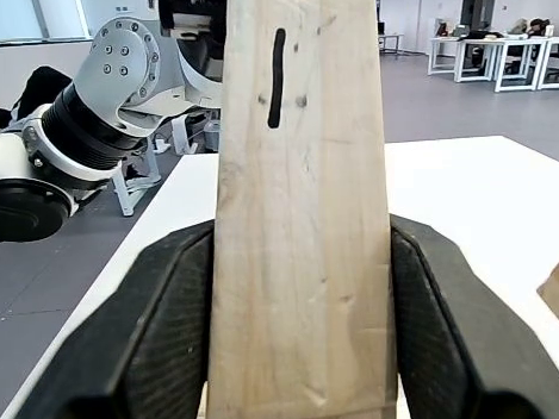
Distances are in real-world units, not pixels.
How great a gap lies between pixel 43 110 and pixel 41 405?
0.994 feet

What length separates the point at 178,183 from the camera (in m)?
0.690

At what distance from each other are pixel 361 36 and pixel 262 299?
2.71 inches

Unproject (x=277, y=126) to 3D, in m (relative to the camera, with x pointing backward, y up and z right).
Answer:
(-0.085, 0.020, 0.000)

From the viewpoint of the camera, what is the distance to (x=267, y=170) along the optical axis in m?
0.083

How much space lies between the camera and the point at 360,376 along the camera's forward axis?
7.3cm

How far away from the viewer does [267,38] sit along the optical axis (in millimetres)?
90

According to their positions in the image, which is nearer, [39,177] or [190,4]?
[190,4]

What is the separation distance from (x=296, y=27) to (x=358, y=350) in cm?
7.8

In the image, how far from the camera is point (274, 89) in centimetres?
8.7

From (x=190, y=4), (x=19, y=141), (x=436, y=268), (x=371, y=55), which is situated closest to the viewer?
(x=436, y=268)

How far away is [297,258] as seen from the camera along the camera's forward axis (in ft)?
0.255

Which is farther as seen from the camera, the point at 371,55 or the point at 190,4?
the point at 190,4

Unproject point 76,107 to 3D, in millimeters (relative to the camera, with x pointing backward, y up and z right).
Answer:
(-269, 74, -147)

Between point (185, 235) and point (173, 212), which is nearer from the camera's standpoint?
point (185, 235)

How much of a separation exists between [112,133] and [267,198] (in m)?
0.241

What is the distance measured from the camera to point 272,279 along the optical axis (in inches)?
3.02

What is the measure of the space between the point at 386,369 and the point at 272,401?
0.078ft

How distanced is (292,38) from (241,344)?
0.073 metres

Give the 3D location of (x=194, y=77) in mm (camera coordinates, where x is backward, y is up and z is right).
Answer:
(-243, 88, -56)

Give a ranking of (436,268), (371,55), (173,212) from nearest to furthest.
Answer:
1. (436,268)
2. (371,55)
3. (173,212)

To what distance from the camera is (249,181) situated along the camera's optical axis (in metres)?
0.082

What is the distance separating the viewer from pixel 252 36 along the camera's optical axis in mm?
90
